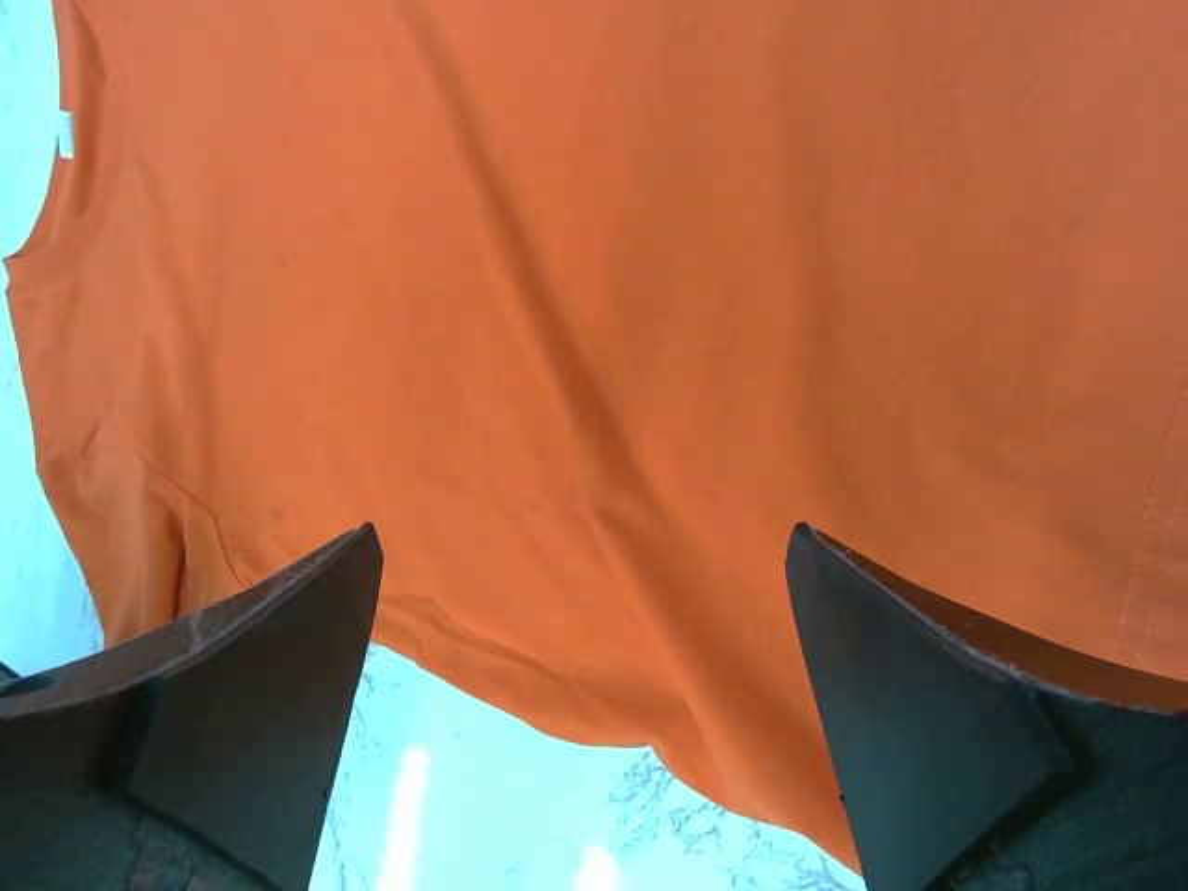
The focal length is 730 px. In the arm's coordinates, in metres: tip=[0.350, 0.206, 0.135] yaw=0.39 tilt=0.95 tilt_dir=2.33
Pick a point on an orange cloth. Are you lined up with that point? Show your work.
Orange cloth: at (583, 296)
Going straight down, the gripper lands at: (741, 504)
Gap right in the picture ≈ -0.061 m
Gap up in the picture ≈ 0.079 m
Picture right, in the arm's axes = (cos(yaw), sin(yaw)) = (cos(0.39), sin(0.39)) = (0.925, 0.380)
Picture up, in the arm's axes = (-sin(yaw), cos(yaw)) = (-0.380, 0.925)
Move = gap right · picture right + gap up · picture up = -0.061 · (0.925, 0.380) + 0.079 · (-0.380, 0.925) = (-0.086, 0.050) m
Target = tip + move = (0.350, 0.206) + (-0.086, 0.050) = (0.264, 0.256) m
Length of the move = √((-0.086)² + 0.050²) = 0.099 m
Lined up (within 0.02 m)? 0.099 ≥ 0.02, so no
